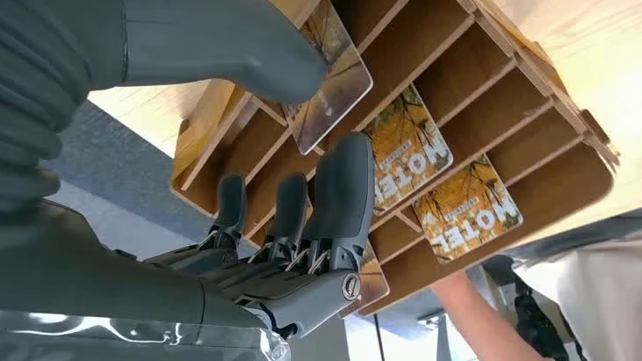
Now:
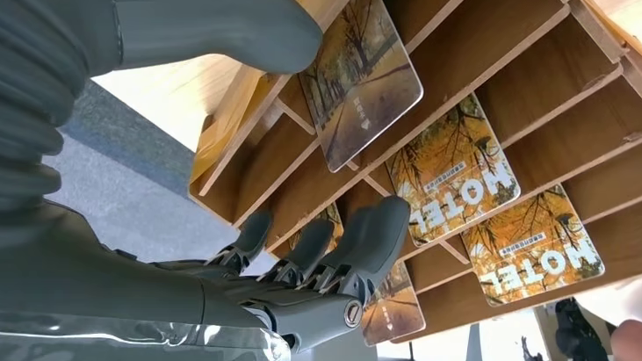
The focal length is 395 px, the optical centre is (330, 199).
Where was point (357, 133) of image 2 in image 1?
[322, 119]
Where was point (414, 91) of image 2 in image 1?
[365, 82]
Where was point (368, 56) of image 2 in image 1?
[328, 58]
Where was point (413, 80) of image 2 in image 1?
[364, 74]
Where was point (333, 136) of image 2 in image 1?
[302, 125]
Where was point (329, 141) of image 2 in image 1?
[299, 129]
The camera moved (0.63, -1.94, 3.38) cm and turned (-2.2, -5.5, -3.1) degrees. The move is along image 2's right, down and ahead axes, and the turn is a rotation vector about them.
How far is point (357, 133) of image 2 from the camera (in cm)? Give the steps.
Match in image 1: (322, 119)
Lens distortion: small
Corrected for the turn = (322, 119) rotated by (2.2, 5.5, 3.1) degrees = (365, 104)
Parallax in y = 104 - 133 = -29 px
Pixels from centre = 104 - 199 = -95 px
Depth = (focal length · move down - pixels from centre · move ahead) / parallax = (395 · (-1.94) - (-95) · 3.38) / (-29) = (-766.3 - (-321.1)) / (-29) = -445.2 / (-29) = 15.4 cm
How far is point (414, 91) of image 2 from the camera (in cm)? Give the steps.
Match in image 1: (365, 82)
Lens distortion: small
Corrected for the turn = (365, 82) rotated by (2.2, 5.5, 3.1) degrees = (411, 67)
Parallax in y = 67 - 91 = -24 px
Pixels from centre = 67 - 199 = -132 px
Depth = (focal length · move down - pixels from centre · move ahead) / parallax = (395 · (-1.94) - (-132) · 3.38) / (-24) = (-766.3 - (-446.16)) / (-24) = -320.14 / (-24) = 13.3 cm
